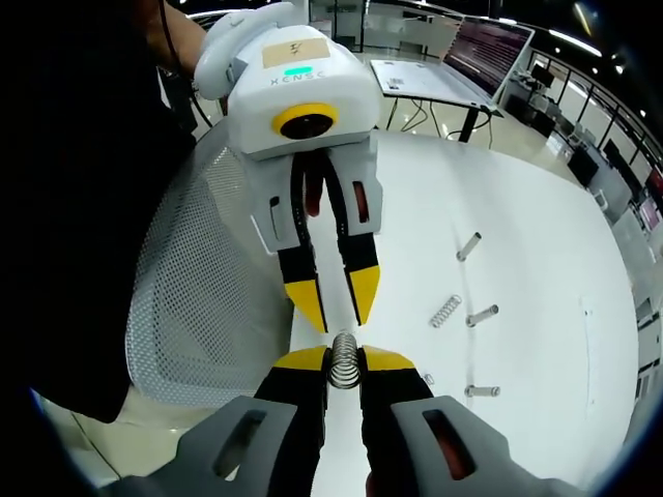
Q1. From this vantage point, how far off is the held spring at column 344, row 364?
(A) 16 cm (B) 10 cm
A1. (B) 10 cm

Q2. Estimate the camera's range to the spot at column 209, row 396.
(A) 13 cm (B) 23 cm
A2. (A) 13 cm

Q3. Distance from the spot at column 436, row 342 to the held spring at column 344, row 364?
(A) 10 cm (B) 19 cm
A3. (B) 19 cm

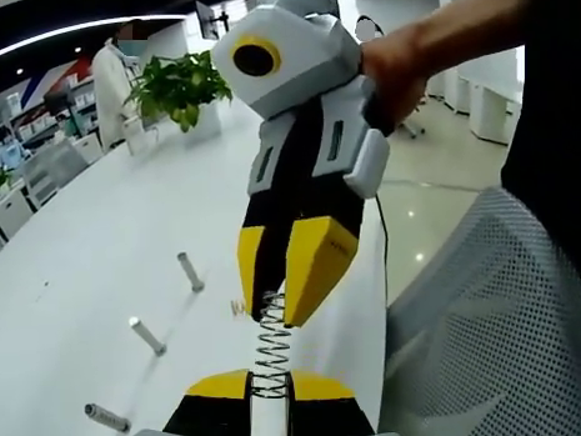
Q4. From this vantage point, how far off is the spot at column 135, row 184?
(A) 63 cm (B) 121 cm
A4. (A) 63 cm

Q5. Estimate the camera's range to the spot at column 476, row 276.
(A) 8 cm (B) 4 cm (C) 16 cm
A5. (C) 16 cm

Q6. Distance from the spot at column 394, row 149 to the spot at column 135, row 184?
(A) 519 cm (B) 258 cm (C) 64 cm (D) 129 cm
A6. (B) 258 cm

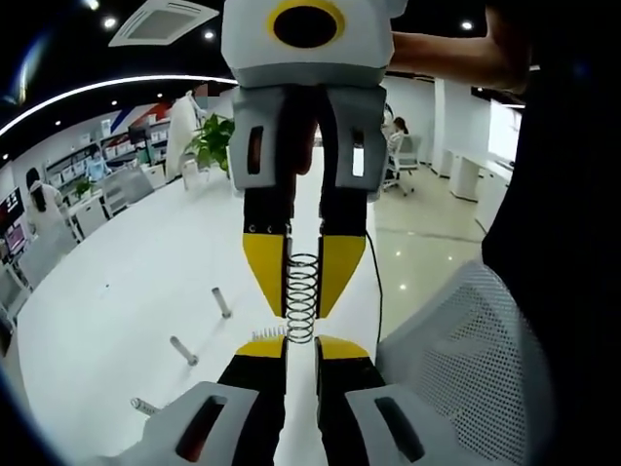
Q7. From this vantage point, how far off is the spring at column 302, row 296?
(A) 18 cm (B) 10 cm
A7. (B) 10 cm

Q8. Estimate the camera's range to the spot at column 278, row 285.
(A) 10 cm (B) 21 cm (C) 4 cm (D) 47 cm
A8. (A) 10 cm

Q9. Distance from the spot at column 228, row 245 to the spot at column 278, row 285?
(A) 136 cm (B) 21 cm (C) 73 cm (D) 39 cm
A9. (D) 39 cm

